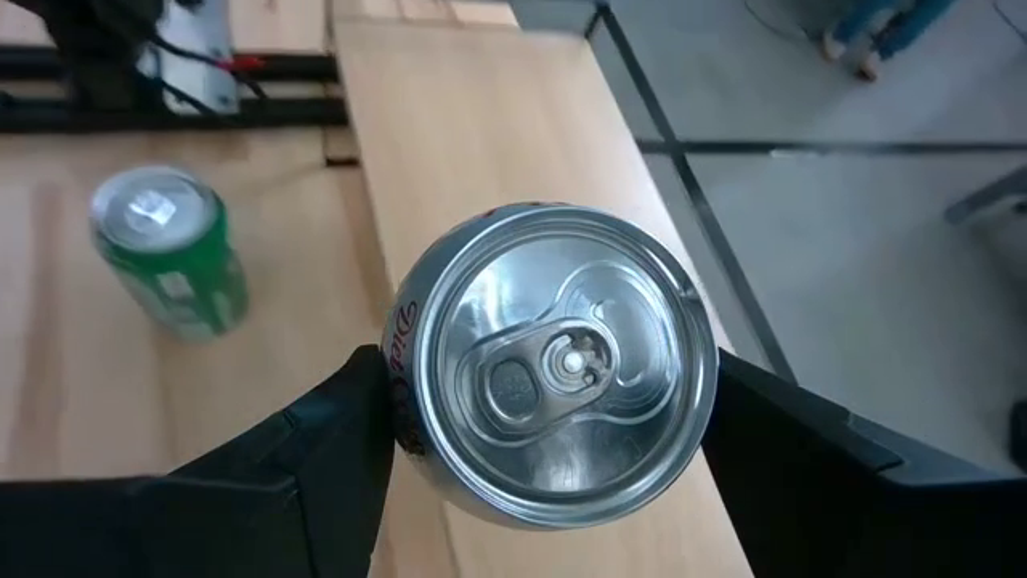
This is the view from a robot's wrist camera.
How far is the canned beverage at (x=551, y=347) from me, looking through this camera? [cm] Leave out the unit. 8.9
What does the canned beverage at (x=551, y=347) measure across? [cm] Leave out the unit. 5.8
